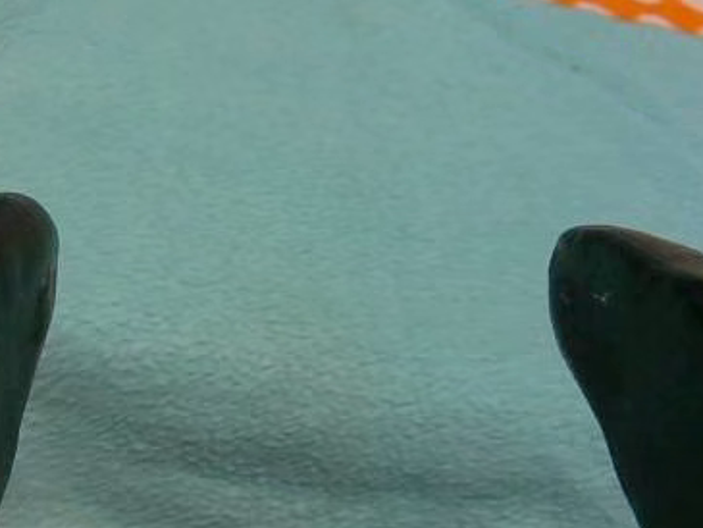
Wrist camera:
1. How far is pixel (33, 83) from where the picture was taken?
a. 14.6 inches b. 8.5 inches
b. 8.5 inches
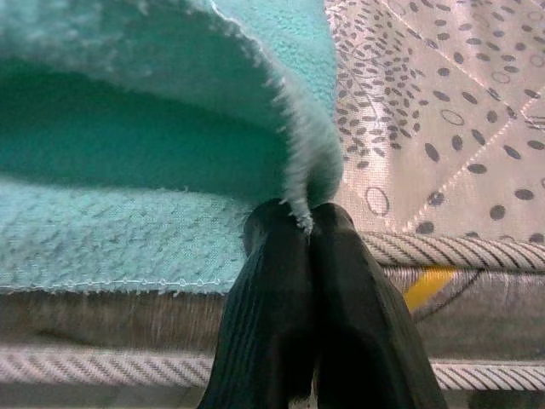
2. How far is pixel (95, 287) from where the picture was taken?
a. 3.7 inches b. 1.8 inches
a. 3.7 inches
